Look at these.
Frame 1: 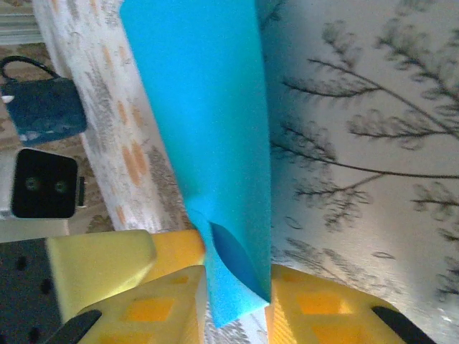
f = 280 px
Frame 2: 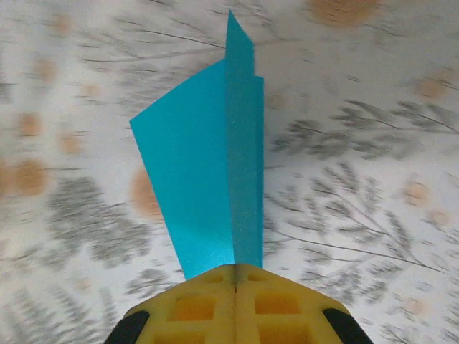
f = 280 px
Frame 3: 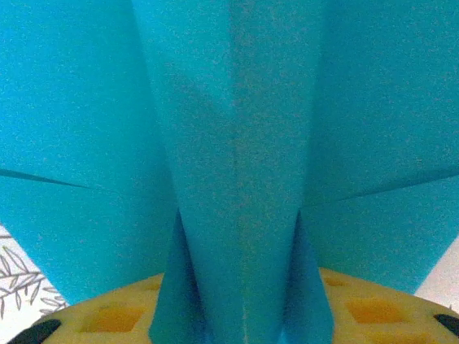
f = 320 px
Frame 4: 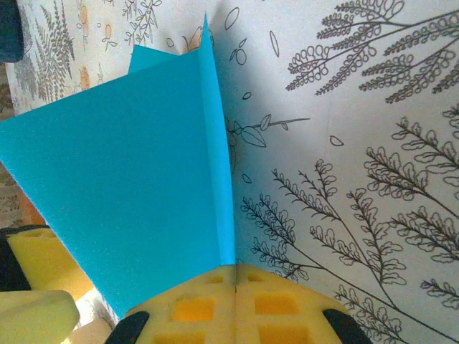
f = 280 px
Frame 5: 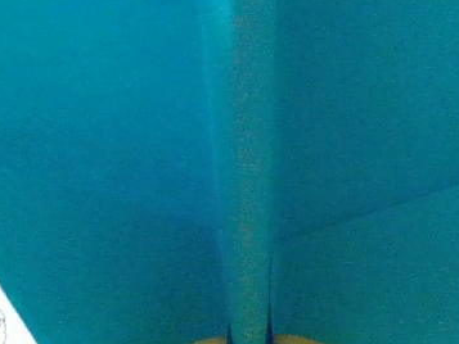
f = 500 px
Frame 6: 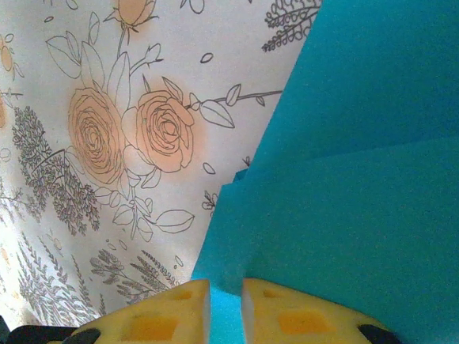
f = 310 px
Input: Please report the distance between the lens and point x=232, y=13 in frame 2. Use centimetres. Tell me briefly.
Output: Around 17.9 cm.
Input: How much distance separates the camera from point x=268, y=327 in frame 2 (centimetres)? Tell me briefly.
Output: Looks like 5.7 cm.
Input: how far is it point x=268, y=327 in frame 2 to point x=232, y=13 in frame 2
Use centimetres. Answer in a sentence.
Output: My estimate is 18.1 cm.
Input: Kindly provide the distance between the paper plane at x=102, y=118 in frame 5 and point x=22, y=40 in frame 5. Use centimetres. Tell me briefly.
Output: Just about 2.0 cm.
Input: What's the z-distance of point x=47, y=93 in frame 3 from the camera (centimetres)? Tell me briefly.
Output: 8.5 cm.
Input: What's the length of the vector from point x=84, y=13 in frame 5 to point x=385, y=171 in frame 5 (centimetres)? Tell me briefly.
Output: Around 6.1 cm, point to point.
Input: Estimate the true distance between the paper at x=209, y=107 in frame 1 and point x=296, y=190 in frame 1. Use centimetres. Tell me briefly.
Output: ~4.1 cm
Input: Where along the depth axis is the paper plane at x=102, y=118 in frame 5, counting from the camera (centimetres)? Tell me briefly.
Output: About 9.2 cm from the camera.
